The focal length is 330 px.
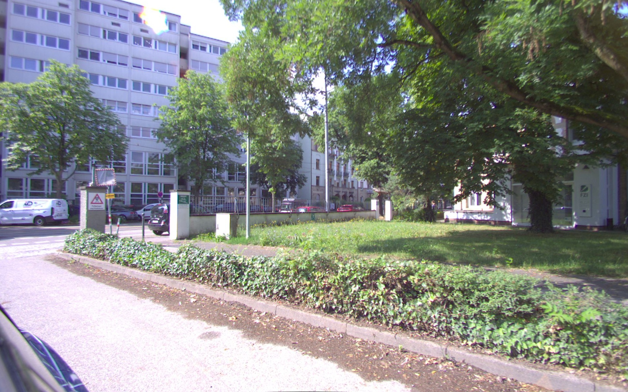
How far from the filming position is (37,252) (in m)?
12.2

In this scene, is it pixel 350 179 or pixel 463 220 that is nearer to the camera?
pixel 463 220

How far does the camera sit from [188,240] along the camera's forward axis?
11.8m

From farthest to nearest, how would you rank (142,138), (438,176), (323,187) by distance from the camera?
(323,187) > (142,138) > (438,176)

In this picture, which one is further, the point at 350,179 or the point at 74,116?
the point at 350,179

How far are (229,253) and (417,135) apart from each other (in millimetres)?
7859

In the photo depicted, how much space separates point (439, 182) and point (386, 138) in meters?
2.60

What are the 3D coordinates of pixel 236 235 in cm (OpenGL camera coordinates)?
(-248, -133, -1115)

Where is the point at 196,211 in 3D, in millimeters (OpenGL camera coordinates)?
(-4168, -605, -12114)

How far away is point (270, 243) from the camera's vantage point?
34.0 ft

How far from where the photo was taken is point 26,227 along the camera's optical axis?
22.6m

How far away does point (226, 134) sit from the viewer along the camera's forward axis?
3434 centimetres

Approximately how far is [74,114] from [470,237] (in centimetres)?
2659

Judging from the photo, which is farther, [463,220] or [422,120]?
[463,220]

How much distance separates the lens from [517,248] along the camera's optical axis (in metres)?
8.65

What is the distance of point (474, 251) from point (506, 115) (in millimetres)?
4418

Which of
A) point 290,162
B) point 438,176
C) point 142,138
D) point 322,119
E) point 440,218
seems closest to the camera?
point 322,119

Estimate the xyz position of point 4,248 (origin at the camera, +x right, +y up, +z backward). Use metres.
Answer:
(-12.09, -2.07, -12.96)

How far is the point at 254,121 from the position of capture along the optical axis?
7.38 meters

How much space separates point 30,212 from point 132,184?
16626mm

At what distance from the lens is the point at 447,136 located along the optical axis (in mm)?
10362

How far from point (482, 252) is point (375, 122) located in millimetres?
4464

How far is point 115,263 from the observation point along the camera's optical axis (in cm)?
668
